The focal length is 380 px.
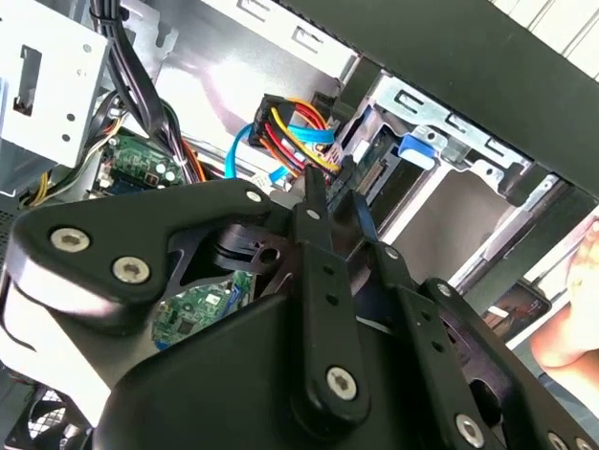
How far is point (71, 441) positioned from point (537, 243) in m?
0.385

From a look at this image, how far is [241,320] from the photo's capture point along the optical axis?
0.076 m

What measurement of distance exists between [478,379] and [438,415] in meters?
0.040

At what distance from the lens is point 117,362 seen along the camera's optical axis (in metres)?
0.065

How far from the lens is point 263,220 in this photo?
0.368ft

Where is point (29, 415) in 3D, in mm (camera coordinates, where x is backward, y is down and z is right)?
(-322, 163, -231)

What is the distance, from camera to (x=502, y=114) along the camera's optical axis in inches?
5.93

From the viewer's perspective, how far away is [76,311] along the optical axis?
0.065 metres

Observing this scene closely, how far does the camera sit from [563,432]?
8.1 centimetres

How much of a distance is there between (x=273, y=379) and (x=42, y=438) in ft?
1.186

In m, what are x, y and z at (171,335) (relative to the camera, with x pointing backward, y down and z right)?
(-0.433, 0.127, -0.146)

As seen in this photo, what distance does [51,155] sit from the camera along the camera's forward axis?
0.166 meters

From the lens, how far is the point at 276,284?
10.8 cm

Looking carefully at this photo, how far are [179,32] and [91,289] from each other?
280mm

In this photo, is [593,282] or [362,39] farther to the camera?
[593,282]

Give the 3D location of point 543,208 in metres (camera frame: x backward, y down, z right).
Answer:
(-0.175, -0.008, 0.115)

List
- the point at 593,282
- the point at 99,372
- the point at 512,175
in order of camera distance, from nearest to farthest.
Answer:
1. the point at 99,372
2. the point at 512,175
3. the point at 593,282

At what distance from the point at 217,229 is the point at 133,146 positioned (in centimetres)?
25.5

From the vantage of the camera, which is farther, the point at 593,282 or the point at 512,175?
the point at 593,282

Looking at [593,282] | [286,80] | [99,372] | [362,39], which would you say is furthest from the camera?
[593,282]

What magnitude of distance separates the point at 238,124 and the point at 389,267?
24.4 centimetres

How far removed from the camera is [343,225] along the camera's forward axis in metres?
0.143
